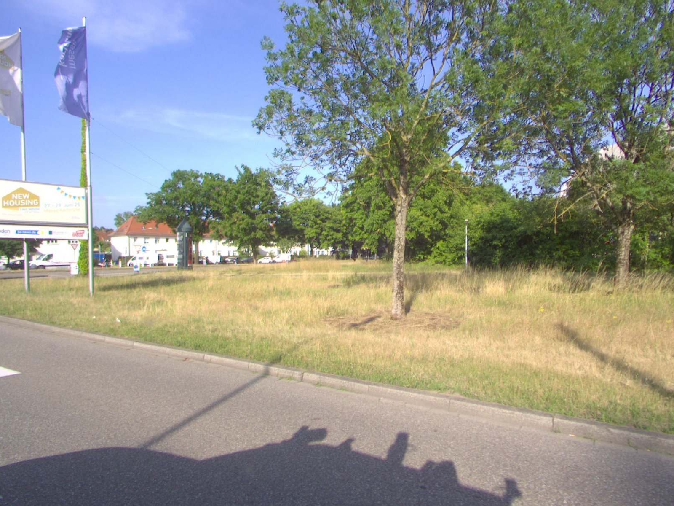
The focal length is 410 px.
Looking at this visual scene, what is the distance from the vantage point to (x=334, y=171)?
1386 centimetres

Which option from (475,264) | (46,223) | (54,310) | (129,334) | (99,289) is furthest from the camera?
(475,264)

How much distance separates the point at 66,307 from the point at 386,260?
99.2 ft

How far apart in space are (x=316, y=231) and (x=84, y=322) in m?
45.5

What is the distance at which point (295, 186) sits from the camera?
12.8 metres

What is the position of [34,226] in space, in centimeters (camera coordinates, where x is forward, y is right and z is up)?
(1663, -1171, 99)

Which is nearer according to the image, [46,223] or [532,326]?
[532,326]

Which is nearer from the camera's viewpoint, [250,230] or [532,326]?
[532,326]

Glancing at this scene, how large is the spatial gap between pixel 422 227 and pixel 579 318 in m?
22.5

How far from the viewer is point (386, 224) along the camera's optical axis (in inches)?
1339

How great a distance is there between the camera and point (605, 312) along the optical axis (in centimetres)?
950

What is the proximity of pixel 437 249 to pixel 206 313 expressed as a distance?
25.1 meters

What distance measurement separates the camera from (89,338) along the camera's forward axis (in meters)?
8.65

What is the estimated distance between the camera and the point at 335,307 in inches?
470

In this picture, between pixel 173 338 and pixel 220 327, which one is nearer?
pixel 173 338

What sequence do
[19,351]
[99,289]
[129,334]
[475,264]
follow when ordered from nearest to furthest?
[19,351]
[129,334]
[99,289]
[475,264]

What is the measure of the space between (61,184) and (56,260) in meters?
43.4

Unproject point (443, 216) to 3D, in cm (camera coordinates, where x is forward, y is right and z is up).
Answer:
(3161, 823, 274)

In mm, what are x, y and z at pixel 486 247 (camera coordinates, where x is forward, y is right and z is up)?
(27741, 10197, 363)

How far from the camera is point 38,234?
1670 cm

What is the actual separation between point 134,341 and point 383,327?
16.5ft

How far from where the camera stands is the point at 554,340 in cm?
774

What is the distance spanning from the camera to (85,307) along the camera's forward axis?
1369 cm
